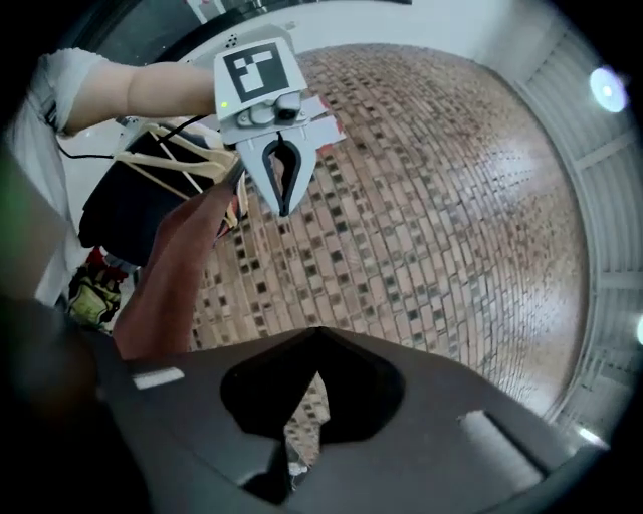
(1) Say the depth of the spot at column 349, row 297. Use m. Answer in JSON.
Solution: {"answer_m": 0.617}
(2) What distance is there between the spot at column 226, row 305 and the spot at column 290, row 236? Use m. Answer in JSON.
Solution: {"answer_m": 0.486}
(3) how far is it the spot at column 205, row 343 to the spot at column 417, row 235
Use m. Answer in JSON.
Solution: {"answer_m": 1.249}
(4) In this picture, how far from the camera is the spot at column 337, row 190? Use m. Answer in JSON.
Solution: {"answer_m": 0.659}
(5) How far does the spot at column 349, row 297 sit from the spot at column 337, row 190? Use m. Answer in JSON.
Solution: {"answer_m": 0.478}
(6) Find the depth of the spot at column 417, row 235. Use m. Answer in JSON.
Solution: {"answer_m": 0.600}
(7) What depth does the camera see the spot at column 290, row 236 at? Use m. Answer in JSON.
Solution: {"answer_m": 0.669}
